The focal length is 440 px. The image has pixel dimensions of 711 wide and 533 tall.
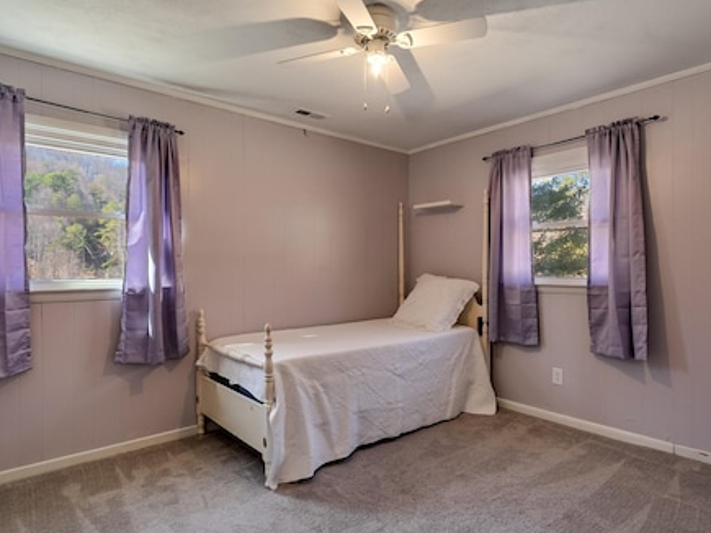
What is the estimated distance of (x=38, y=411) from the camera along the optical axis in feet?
8.65

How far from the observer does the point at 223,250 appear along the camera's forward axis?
3345 millimetres

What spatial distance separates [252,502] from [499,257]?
97.3 inches

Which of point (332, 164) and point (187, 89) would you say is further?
point (332, 164)

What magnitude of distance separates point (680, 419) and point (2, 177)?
4186 mm

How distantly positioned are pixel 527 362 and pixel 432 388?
874 millimetres

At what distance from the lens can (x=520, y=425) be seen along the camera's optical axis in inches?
128

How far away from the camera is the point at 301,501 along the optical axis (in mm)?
2288

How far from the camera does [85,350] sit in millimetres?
2785

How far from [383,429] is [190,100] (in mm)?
2648

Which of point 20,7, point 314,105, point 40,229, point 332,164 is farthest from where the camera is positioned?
point 332,164

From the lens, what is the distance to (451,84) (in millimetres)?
2889

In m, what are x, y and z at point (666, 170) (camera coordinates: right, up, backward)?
(2.00, 0.61, -2.73)

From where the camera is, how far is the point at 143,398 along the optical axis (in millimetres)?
2987

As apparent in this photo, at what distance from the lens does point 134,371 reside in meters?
2.96

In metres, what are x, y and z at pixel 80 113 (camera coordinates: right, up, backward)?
(-1.66, 0.93, -2.78)

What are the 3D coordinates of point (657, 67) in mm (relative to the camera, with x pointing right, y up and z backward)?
(1850, 1212, -2592)

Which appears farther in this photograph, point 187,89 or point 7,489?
point 187,89

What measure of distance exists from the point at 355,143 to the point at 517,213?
1.64m

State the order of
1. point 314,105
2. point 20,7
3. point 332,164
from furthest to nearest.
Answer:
point 332,164
point 314,105
point 20,7

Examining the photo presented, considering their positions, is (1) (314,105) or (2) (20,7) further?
(1) (314,105)

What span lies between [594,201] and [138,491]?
332 centimetres

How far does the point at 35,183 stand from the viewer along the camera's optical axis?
2.68m
